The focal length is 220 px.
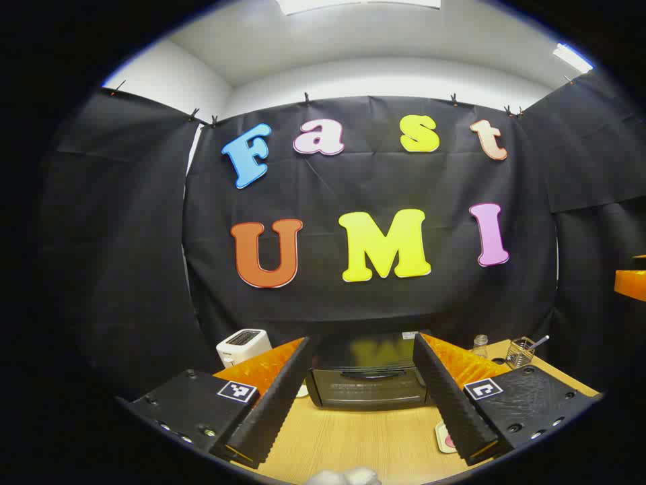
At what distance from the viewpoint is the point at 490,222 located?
2.182ft

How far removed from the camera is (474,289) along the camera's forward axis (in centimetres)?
65.2

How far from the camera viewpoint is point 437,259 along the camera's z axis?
0.71 meters

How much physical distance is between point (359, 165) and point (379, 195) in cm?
16.4

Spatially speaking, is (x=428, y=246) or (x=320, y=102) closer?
(x=428, y=246)

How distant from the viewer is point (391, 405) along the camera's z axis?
1.117 feet

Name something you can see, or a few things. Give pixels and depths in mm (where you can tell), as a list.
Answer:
- white toaster [243,345]: 555 mm
- tray [443,436]
- black electric oven [366,387]: 354 mm
- wooden table [352,444]

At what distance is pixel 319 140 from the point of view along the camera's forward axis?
819 mm

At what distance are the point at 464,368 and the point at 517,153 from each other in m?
1.13

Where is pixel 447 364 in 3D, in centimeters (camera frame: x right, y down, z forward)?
(6.3, 7.6, 8.4)

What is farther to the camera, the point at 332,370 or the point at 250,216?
the point at 250,216

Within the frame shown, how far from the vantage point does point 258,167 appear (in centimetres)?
84.5

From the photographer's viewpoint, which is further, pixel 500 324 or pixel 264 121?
pixel 264 121

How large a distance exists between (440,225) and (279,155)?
73.3 centimetres

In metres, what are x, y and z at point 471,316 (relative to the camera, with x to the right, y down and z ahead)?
(0.563, 0.331, 0.643)

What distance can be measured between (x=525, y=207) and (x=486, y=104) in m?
0.73

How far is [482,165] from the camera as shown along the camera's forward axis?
0.69m

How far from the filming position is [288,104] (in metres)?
0.86
